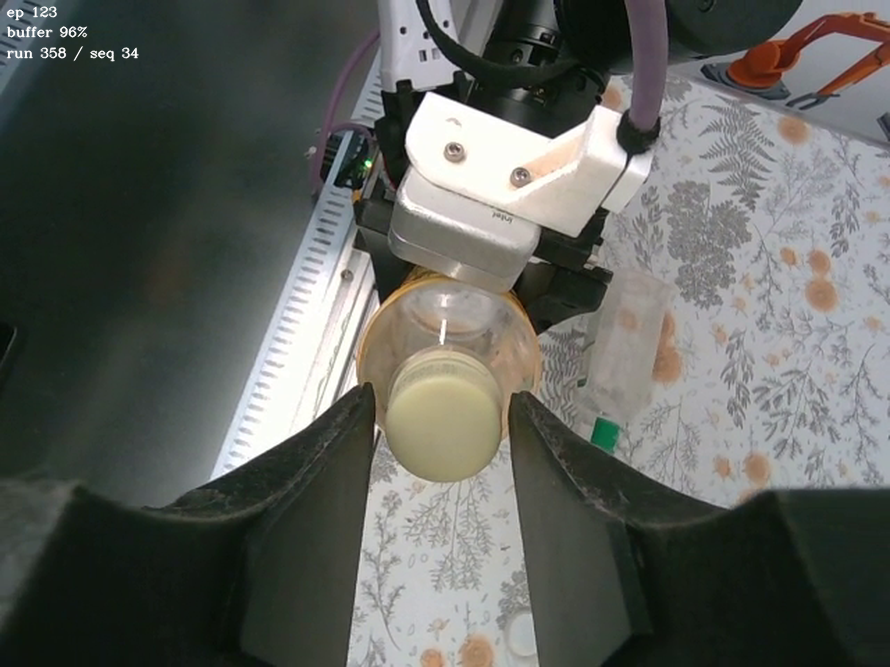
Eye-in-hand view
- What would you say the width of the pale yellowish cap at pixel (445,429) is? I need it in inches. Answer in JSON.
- {"result_in": 1.2}
